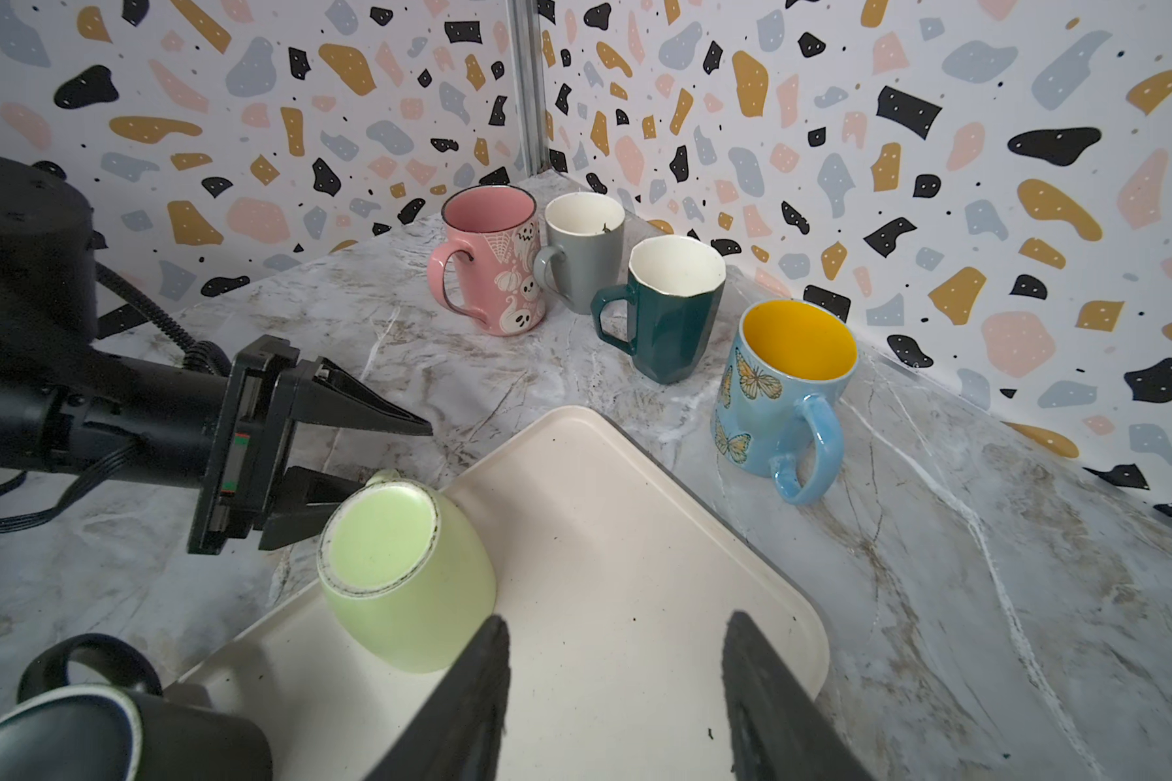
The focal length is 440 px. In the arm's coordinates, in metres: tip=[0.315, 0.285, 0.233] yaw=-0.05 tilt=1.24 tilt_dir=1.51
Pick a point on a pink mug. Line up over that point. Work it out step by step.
Pink mug: at (490, 213)
Spot straight below the gripper: (603, 767)
Gap right in the image ~ -0.119 m
Gap up in the image ~ 0.391 m
Image right, in the arm's axes = (cos(yaw), sin(yaw)) = (cos(-0.05), sin(-0.05)) = (0.999, -0.050)
Image up, in the arm's axes = (-sin(yaw), cos(yaw)) = (0.050, 0.999)
Move = gap right * image right + gap up * image up = -0.119 * (0.999, -0.050) + 0.391 * (0.050, 0.999) = (-0.099, 0.397) m
Target = tip + move = (0.315, 0.285) + (-0.099, 0.397) = (0.216, 0.682) m
Distance to move = sqrt((-0.099)**2 + 0.397**2) = 0.409 m
Lined up before moving (within 0.02 m)? 0.409 >= 0.02, so no
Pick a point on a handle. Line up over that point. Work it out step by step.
Handle: at (812, 407)
Spot straight below the gripper: (603, 767)
Gap right in the image ~ 0.134 m
Gap up in the image ~ 0.163 m
Image right, in the arm's axes = (cos(yaw), sin(yaw)) = (cos(-0.05), sin(-0.05)) = (0.999, -0.050)
Image up, in the arm's axes = (-sin(yaw), cos(yaw)) = (0.050, 0.999)
Move = gap right * image right + gap up * image up = 0.134 * (0.999, -0.050) + 0.163 * (0.050, 0.999) = (0.142, 0.156) m
Target = tip + move = (0.315, 0.285) + (0.142, 0.156) = (0.457, 0.441) m
Distance to move = sqrt(0.142**2 + 0.156**2) = 0.211 m
Lined up before moving (within 0.02 m)? 0.211 >= 0.02, so no
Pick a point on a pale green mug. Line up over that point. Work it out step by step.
Pale green mug: at (407, 578)
Spot straight below the gripper: (603, 767)
Gap right in the image ~ -0.096 m
Gap up in the image ~ 0.058 m
Image right, in the arm's axes = (cos(yaw), sin(yaw)) = (cos(-0.05), sin(-0.05)) = (0.999, -0.050)
Image up, in the arm's axes = (-sin(yaw), cos(yaw)) = (0.050, 0.999)
Move = gap right * image right + gap up * image up = -0.096 * (0.999, -0.050) + 0.058 * (0.050, 0.999) = (-0.093, 0.063) m
Target = tip + move = (0.315, 0.285) + (-0.093, 0.063) = (0.222, 0.348) m
Distance to move = sqrt((-0.093)**2 + 0.063**2) = 0.112 m
Lined up before moving (within 0.02 m)? 0.112 >= 0.02, so no
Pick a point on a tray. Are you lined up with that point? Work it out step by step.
Tray: at (624, 573)
Spot straight below the gripper: (603, 767)
Gap right in the image ~ 0.014 m
Gap up in the image ~ 0.102 m
Image right, in the arm's axes = (cos(yaw), sin(yaw)) = (cos(-0.05), sin(-0.05)) = (0.999, -0.050)
Image up, in the arm's axes = (-sin(yaw), cos(yaw)) = (0.050, 0.999)
Move = gap right * image right + gap up * image up = 0.014 * (0.999, -0.050) + 0.102 * (0.050, 0.999) = (0.019, 0.101) m
Target = tip + move = (0.315, 0.285) + (0.019, 0.101) = (0.334, 0.386) m
Distance to move = sqrt(0.019**2 + 0.101**2) = 0.103 m
Lined up (within 0.02 m)? 0.103 >= 0.02, so no
